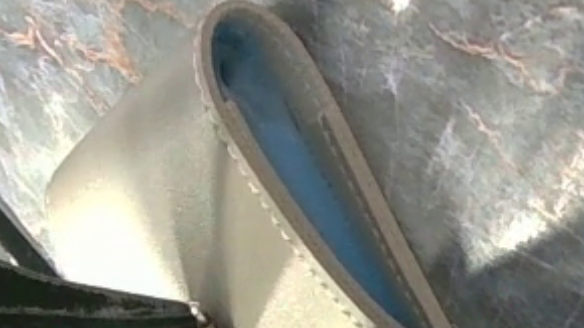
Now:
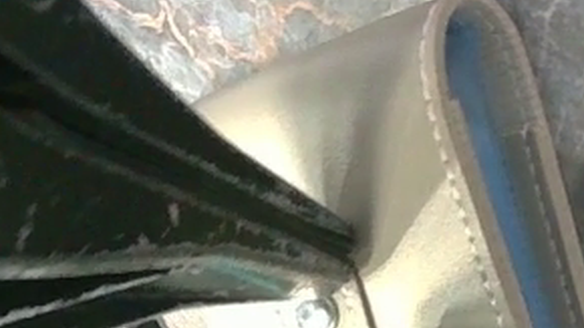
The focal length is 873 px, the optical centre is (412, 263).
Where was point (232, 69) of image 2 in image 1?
[94, 71]
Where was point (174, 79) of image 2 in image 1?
[54, 91]
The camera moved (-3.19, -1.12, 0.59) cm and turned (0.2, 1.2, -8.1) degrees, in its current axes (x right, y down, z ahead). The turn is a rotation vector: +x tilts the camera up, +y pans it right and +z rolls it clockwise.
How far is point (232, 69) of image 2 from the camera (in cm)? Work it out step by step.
In image 1: (94, 71)
Lens distortion: small
Without the rotation = (94, 71) rotated by (-0.2, -1.2, 8.1) degrees = (104, 28)
Disparity in x = 104 − 232 = -128 px
Pixels from centre = 104 − 412 = -308 px
Depth = (focal length × move right − pixels from centre × move ahead) ÷ disparity = (873 × (-3.19) − (-308) × 0.59) ÷ (-128) = (-2784.87 − (-181.72)) ÷ (-128) = -2603.15 ÷ (-128) = 20.3 cm
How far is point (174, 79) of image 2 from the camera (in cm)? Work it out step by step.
In image 1: (54, 91)
Lens distortion: small
Without the rotation = (54, 91) rotated by (-0.2, -1.2, 8.1) degrees = (61, 42)
Disparity in x = 61 − 174 = -113 px
Pixels from centre = 61 − 412 = -351 px
Depth = (focal length × move right − pixels from centre × move ahead) ÷ disparity = (873 × (-3.19) − (-351) × 0.59) ÷ (-113) = (-2784.87 − (-207.09)) ÷ (-113) = -2577.78 ÷ (-113) = 22.8 cm
